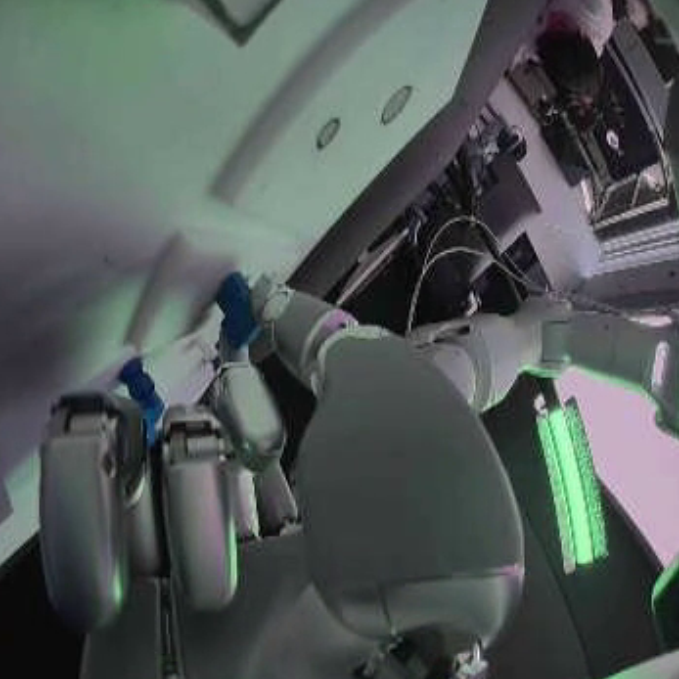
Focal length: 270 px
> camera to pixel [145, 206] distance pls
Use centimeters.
Looks like 5.8 cm.
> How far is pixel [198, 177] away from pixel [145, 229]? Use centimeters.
Straight line: 2.1 cm.
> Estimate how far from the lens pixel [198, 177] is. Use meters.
It's roughly 0.069 m from the lens.
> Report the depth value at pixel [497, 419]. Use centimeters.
219.3 cm from the camera.
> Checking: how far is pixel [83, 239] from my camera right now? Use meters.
Its depth is about 0.045 m.
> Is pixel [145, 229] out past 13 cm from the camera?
no
